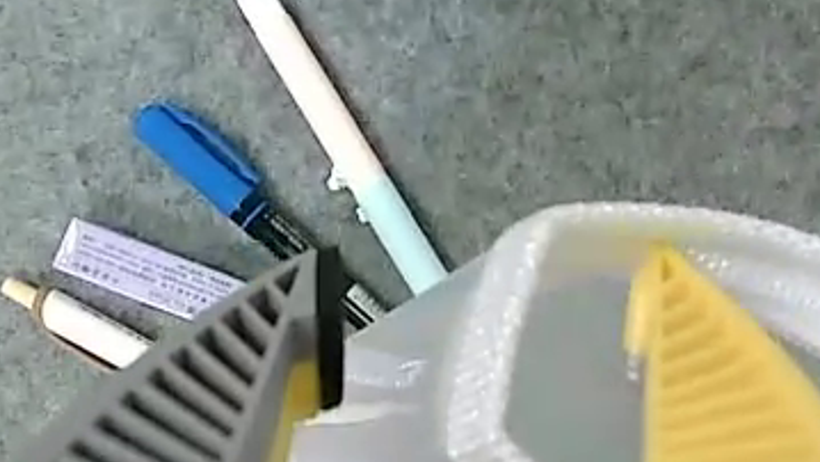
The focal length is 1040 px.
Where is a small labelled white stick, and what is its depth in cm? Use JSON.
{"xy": [145, 266], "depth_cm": 28.6}
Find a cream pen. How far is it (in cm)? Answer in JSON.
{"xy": [74, 319], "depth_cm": 29.4}
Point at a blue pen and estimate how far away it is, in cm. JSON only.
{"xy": [211, 163], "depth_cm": 29.6}
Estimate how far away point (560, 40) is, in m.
0.313
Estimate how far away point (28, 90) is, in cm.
30.4
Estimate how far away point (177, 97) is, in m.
0.306
